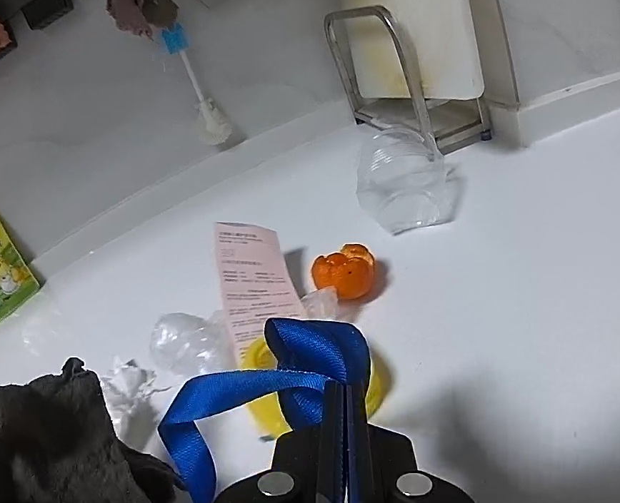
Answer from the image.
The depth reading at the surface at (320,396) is 0.123 meters.
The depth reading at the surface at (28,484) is 0.151 meters.
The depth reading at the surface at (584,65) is 0.392 meters.
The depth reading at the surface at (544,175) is 0.351 meters.
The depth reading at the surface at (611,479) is 0.139 meters.
